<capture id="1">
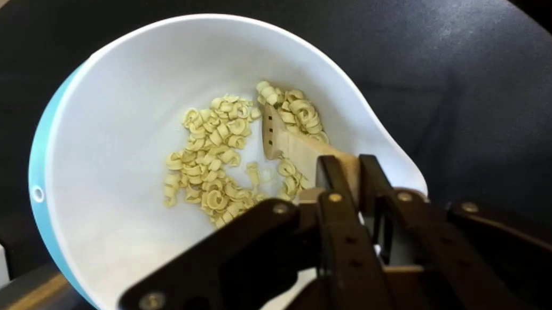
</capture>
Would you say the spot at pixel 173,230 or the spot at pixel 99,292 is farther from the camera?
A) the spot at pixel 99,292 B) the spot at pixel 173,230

B

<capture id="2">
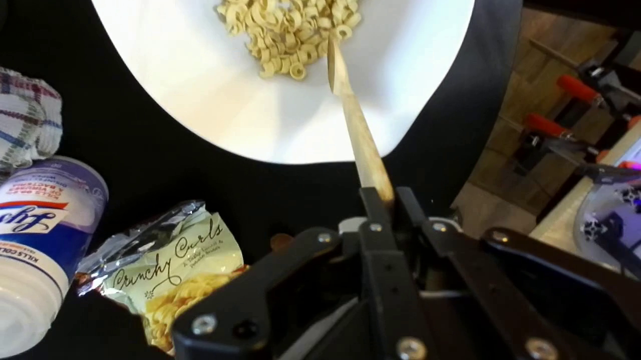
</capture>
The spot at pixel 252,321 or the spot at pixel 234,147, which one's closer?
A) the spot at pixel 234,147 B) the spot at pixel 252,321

B

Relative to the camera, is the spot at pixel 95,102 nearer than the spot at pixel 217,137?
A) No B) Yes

A

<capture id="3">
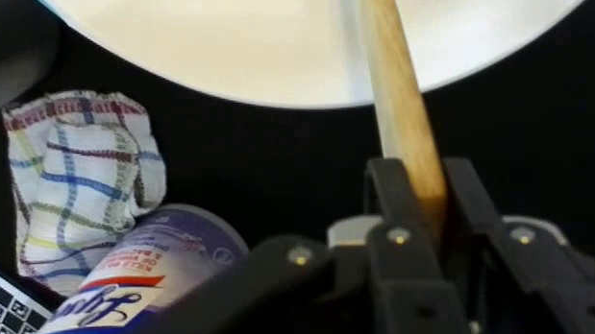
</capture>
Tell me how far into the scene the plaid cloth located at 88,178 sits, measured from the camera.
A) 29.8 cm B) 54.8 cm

B

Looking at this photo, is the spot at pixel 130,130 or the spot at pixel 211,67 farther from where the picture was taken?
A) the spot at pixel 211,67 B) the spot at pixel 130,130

B

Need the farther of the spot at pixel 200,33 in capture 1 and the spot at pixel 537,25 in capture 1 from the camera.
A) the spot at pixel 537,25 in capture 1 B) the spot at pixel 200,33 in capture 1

A

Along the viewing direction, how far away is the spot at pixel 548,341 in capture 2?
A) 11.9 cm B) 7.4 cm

B

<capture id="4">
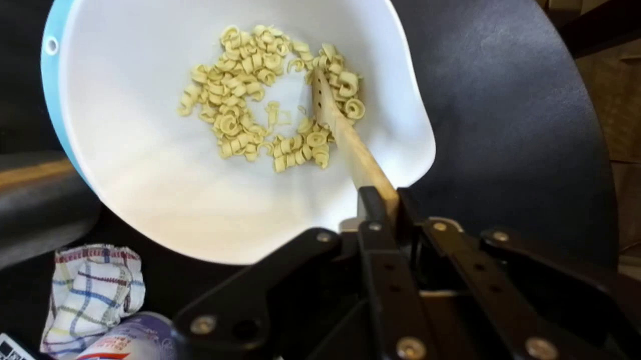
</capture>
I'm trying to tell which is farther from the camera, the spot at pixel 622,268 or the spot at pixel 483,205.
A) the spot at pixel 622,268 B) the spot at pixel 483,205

A

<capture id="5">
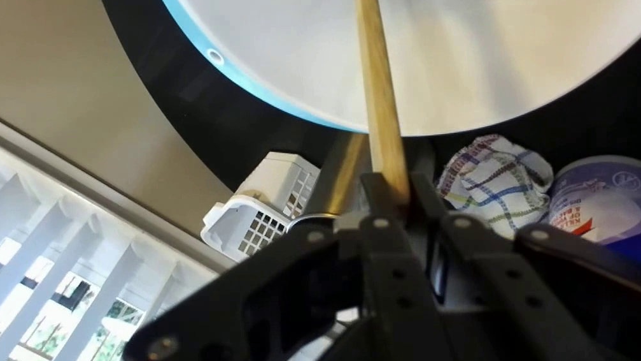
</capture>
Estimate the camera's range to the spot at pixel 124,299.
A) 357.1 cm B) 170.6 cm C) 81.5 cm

C

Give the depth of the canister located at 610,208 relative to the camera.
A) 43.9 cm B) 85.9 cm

A

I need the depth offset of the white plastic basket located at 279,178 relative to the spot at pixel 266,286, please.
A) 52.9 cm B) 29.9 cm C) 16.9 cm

A

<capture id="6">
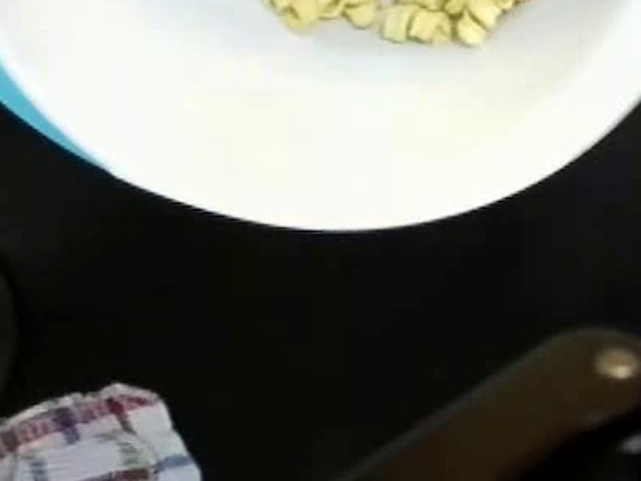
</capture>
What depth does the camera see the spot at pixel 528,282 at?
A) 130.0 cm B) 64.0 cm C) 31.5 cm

B

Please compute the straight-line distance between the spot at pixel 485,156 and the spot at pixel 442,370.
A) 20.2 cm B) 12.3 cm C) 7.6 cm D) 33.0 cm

A

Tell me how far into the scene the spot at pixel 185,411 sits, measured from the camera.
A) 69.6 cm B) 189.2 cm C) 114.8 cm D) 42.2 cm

A

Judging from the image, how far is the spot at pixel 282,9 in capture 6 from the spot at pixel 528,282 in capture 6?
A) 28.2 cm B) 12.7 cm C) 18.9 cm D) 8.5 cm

C

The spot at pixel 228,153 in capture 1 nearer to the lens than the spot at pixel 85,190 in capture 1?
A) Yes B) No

B

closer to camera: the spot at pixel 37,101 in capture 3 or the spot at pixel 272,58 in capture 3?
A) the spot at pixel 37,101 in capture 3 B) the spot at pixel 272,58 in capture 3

B

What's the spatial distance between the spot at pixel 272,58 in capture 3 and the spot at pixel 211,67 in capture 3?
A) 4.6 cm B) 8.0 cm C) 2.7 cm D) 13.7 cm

C

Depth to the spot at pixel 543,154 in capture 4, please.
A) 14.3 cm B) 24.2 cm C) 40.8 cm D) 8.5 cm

C

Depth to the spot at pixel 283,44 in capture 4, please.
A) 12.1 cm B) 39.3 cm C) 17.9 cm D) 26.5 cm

B

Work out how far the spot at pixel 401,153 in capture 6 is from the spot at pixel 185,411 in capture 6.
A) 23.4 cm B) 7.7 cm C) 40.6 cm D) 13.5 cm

A

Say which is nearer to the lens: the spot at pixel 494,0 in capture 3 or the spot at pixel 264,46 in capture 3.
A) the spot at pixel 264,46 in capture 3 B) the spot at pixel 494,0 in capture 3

B

